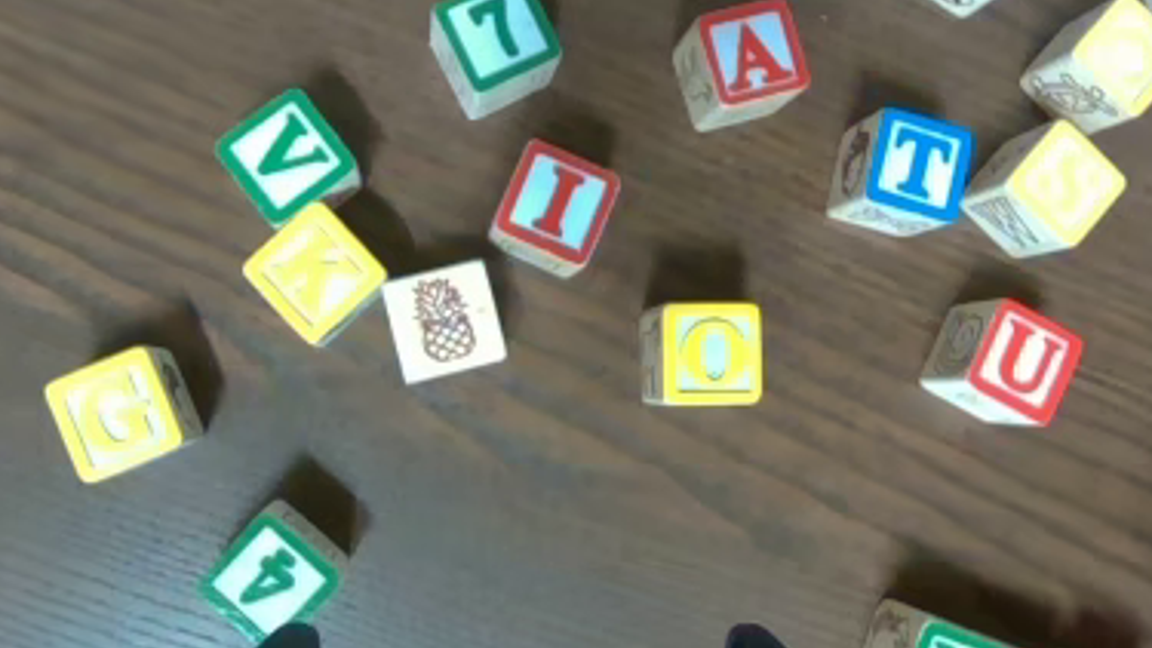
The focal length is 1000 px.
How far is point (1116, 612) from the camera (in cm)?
33.2
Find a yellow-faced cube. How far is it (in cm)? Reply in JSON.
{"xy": [314, 271], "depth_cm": 28.4}
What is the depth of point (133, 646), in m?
0.302
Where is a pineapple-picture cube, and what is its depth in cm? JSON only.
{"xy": [446, 324], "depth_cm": 28.6}
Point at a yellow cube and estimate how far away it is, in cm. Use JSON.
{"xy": [1046, 188], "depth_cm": 30.7}
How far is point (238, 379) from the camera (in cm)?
31.0
